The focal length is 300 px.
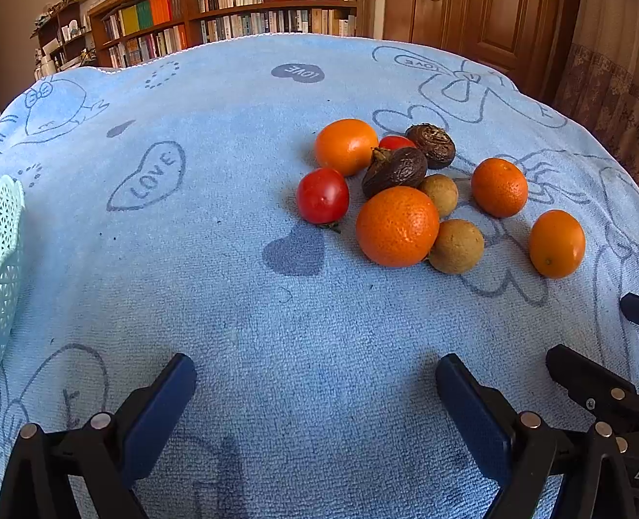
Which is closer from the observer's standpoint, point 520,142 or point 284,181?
point 284,181

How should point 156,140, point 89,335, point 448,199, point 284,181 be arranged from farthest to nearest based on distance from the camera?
1. point 156,140
2. point 284,181
3. point 448,199
4. point 89,335

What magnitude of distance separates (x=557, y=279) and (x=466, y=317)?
0.078 meters

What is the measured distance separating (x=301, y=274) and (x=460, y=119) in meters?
0.238

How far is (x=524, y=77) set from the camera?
0.923 m

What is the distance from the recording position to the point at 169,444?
0.281 feet

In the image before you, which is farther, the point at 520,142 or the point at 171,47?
the point at 171,47

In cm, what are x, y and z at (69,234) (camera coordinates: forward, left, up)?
(15.0, 16.9, 2.0)

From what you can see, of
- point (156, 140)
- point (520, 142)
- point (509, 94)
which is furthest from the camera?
point (509, 94)

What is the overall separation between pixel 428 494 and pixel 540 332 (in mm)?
96

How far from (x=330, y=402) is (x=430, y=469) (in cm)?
4.7

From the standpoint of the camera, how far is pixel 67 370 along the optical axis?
97 millimetres

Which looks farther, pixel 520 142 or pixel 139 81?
pixel 139 81

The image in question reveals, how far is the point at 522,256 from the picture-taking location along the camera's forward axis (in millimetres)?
148

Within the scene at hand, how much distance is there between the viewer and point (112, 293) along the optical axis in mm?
126

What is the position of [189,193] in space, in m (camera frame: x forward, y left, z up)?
(0.174, 0.082, 0.042)

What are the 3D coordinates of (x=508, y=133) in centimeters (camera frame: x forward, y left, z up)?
(24.9, -19.9, 13.5)

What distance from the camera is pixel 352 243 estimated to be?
0.151 m

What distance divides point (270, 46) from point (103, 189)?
340 millimetres

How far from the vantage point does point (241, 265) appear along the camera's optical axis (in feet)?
0.460

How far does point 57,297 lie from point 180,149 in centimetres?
14.3

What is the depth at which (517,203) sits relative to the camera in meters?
0.152

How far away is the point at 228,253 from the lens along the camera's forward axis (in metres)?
0.145
